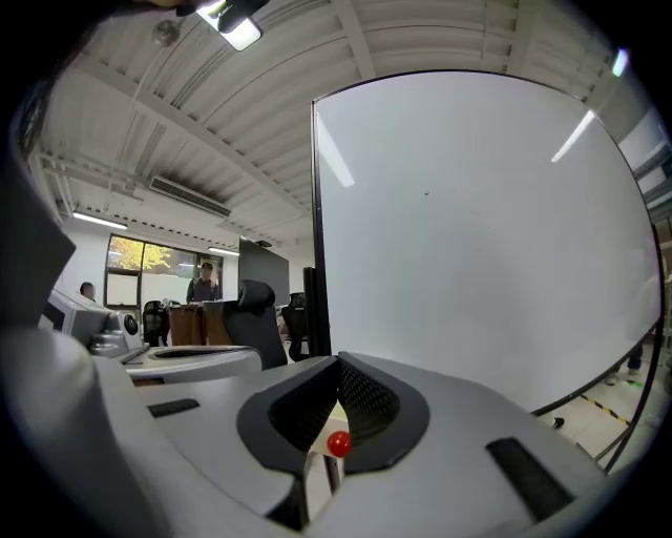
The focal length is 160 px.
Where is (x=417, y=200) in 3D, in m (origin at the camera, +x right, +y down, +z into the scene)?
(0.134, -0.113, 0.237)

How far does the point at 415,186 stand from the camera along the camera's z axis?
0.788 ft

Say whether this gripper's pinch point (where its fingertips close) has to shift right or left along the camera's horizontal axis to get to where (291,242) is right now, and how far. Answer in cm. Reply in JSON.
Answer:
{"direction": "left", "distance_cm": 106.2}

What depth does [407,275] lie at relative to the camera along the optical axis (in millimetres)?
232

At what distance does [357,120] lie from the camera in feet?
0.996

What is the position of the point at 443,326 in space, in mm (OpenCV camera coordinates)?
(158, 87, 203)

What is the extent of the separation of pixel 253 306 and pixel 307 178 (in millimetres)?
2173

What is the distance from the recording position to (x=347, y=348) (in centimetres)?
25.1

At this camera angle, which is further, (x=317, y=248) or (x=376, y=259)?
(x=317, y=248)

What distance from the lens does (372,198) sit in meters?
0.267

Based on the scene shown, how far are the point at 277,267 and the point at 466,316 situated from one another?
1841 millimetres

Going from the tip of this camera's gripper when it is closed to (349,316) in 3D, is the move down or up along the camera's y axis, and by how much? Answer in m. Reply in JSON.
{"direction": "down", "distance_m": 0.029}

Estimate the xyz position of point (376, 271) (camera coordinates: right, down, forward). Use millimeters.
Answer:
(63, 6, 250)

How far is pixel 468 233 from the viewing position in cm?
20.1

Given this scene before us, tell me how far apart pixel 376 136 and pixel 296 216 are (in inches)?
118.15

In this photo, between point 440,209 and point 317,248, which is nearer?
point 440,209

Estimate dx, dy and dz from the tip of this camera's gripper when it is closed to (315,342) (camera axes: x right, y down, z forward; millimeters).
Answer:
(-31, 76, 153)

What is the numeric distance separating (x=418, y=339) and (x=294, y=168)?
2.490 meters

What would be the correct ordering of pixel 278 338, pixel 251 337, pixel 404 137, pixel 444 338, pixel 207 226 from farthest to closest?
pixel 207 226 → pixel 278 338 → pixel 251 337 → pixel 404 137 → pixel 444 338

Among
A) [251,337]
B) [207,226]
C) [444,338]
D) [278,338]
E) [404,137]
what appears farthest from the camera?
[207,226]

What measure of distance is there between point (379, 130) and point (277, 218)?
304.9cm

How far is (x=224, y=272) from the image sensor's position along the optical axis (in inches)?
136.83

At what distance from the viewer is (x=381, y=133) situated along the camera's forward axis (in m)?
0.275

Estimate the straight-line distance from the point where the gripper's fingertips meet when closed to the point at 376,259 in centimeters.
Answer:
17.5

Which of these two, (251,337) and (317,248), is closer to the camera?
(317,248)

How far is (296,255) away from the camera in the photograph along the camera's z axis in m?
3.461

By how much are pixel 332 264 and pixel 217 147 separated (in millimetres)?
2195
